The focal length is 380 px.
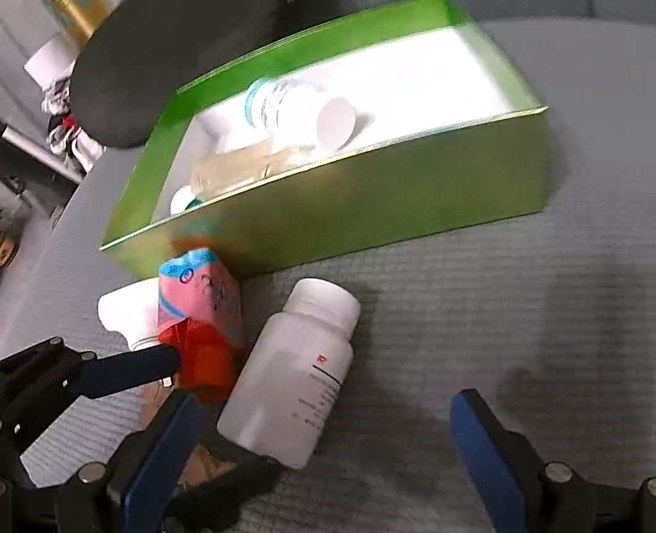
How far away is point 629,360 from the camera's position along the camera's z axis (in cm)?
13.1

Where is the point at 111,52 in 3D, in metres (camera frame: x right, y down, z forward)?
(-0.302, -0.307, 0.412)

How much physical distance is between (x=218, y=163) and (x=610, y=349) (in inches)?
10.48

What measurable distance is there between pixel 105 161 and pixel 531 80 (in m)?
0.569

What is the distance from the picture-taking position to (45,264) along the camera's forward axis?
41.6 cm

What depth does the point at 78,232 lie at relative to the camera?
16.23 inches

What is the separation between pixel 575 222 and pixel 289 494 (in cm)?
20.6

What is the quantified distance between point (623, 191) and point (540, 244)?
2.88 inches

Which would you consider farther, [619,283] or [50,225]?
[50,225]

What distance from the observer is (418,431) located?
15.5 cm

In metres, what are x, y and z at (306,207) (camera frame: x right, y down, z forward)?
(-0.011, -0.030, 0.190)

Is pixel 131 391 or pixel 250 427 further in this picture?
pixel 131 391

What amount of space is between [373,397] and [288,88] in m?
0.231

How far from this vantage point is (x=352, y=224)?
7.91 inches

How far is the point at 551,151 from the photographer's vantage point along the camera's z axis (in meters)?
0.212

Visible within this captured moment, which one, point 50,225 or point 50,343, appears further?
point 50,225

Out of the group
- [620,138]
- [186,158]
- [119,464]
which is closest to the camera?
[119,464]

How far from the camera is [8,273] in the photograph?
160.3cm

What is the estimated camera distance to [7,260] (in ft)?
5.413

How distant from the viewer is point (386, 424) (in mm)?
162

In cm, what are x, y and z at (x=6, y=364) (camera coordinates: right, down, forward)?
(-15.6, 4.4, 13.2)

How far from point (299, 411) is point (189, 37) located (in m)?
0.401

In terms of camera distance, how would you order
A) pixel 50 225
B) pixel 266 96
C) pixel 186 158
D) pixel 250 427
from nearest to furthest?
pixel 250 427, pixel 266 96, pixel 186 158, pixel 50 225
